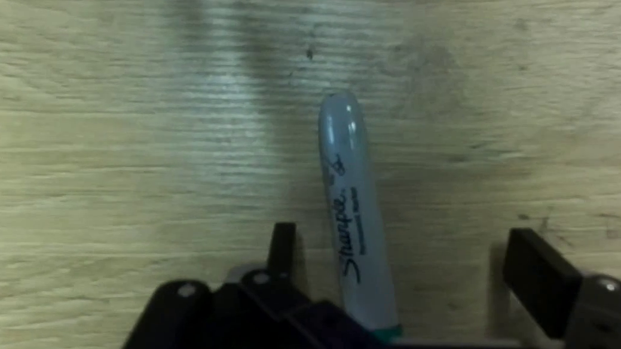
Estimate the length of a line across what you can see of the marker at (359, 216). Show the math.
Actual size ≈ 1.8 cm
Edge pixels: (333, 221), (381, 213)
Apparent size = √((381 − 333)² + (221 − 213)²) = 49 px
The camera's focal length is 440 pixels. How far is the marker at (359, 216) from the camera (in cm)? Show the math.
Distance = focal length × actual size / apparent size = 440 × 1.8 / 49 = 16.2 cm
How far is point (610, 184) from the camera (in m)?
0.178
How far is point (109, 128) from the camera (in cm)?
17.5
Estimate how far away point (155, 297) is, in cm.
10.7
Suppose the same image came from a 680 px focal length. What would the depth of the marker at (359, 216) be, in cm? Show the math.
Distance = focal length × actual size / apparent size = 680 × 1.8 / 49 = 25.0 cm
